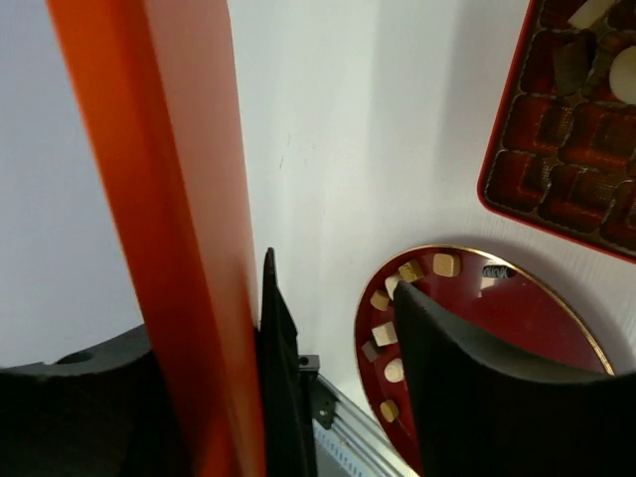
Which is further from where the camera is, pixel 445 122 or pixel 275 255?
pixel 275 255

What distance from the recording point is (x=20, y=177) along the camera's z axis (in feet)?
1.99

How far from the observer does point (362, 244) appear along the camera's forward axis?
20.33 inches

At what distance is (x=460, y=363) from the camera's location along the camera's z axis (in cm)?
7.8

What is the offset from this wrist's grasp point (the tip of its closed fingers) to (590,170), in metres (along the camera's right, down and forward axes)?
(0.196, -0.066, 0.124)

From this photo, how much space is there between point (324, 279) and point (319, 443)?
1.008ft

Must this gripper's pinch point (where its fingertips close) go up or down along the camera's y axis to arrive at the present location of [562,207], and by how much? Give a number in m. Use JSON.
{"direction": "up", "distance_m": 0.041}

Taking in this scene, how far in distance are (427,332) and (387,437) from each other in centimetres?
46.5

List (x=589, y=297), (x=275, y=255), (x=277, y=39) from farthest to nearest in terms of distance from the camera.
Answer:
(x=275, y=255), (x=277, y=39), (x=589, y=297)

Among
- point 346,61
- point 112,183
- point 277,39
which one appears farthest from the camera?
point 277,39

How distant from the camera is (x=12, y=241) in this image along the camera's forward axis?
627 mm

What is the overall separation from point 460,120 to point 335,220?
22.5cm

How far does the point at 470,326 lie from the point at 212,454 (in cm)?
6.9

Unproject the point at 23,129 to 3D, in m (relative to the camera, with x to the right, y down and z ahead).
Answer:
(-0.454, -0.166, 0.590)

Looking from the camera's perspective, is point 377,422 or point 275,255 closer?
point 377,422

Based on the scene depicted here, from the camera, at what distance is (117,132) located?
0.06m

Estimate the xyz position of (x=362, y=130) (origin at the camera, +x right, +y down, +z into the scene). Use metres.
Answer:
(0.053, -0.134, 0.484)

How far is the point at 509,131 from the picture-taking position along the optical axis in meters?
0.30

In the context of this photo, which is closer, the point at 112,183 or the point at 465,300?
the point at 112,183

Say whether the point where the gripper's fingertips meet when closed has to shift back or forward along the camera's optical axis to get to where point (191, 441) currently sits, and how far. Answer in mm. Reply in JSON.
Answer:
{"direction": "back", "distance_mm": 62}

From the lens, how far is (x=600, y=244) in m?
0.26

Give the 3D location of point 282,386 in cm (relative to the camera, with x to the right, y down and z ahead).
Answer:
(-1.7, 6.6, 17.4)

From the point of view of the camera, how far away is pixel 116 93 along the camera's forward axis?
5.3 cm

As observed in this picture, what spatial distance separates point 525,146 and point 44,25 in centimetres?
66.9

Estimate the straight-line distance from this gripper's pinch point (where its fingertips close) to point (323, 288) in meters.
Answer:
0.45

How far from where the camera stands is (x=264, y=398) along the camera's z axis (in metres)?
0.17

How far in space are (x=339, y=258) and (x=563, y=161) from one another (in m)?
0.32
